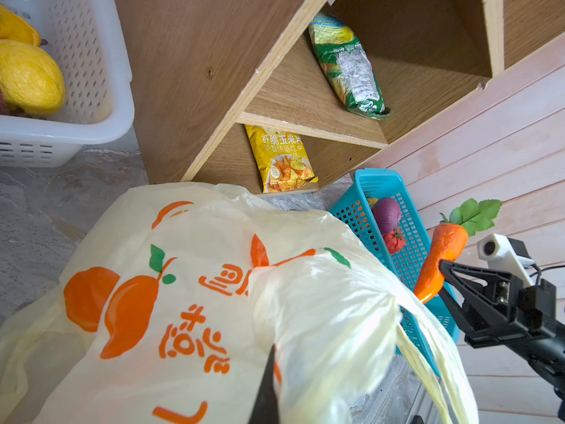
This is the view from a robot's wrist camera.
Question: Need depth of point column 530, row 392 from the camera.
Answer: 50.8 centimetres

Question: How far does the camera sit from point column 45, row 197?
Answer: 22.1 centimetres

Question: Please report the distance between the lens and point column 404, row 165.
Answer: 64.7 centimetres

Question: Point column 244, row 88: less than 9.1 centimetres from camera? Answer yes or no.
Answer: no

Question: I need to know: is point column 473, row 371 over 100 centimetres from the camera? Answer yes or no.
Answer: no

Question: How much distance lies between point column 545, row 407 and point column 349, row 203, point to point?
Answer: 60.2 centimetres

